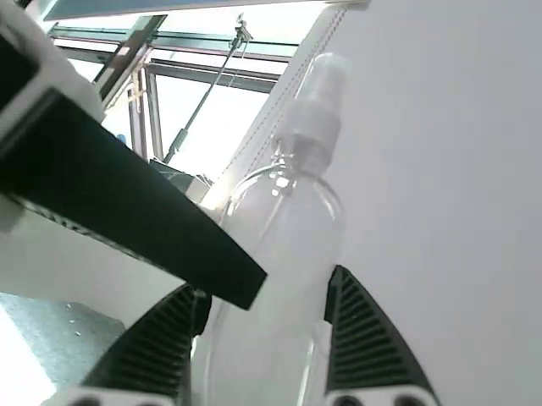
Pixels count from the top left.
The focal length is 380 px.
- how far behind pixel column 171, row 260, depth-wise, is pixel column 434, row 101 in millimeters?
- Estimated 520 mm.
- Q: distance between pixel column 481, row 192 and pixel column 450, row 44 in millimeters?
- Best guess: 295 mm.
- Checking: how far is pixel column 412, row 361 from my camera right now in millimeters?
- 85 mm from the camera.
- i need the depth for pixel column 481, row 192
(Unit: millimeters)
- Depth: 531 mm.
